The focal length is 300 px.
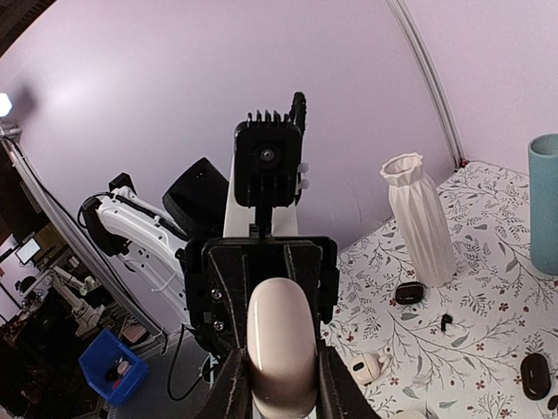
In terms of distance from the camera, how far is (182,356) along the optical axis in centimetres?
67.9

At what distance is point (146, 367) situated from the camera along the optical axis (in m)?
0.672

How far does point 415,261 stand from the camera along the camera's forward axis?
47.2 cm

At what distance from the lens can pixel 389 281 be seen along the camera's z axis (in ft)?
1.845

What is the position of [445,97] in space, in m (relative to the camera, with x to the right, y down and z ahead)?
(0.458, -0.306, 0.699)

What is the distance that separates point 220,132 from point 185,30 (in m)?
0.254

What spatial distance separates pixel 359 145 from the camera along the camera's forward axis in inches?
28.61

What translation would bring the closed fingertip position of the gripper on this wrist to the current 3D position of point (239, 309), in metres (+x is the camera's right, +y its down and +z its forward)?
(-0.020, -0.006, 0.038)

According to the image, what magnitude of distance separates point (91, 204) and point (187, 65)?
1.275 ft

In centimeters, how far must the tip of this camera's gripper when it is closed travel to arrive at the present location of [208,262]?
8.5

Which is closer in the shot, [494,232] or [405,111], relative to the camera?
[494,232]

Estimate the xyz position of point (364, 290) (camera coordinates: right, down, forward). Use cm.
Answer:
(17.4, 16.9, 58.0)

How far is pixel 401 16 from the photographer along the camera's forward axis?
0.620 meters

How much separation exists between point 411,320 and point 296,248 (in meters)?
0.390

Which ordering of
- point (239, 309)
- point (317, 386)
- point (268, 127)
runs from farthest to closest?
point (268, 127) > point (239, 309) > point (317, 386)

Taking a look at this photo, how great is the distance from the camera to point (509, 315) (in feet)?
1.125

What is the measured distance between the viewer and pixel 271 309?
0.090m

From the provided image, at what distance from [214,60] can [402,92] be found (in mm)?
484

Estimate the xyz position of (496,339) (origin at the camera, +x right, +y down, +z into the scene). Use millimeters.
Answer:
(319, 193, 329)

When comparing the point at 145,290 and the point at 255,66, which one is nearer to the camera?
the point at 255,66

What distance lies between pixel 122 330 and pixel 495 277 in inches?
44.79

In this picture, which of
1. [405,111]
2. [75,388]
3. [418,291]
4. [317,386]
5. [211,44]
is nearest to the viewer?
[317,386]

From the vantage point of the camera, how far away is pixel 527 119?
46.5 centimetres

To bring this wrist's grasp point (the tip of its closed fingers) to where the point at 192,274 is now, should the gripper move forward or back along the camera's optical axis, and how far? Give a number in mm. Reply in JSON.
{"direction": "forward", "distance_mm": 87}

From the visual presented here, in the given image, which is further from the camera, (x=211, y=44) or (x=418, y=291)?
(x=211, y=44)

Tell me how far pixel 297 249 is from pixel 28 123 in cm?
77.6

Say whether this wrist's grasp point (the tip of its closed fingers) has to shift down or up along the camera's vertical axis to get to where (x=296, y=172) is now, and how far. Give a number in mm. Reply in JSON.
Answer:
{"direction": "up", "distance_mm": 72}
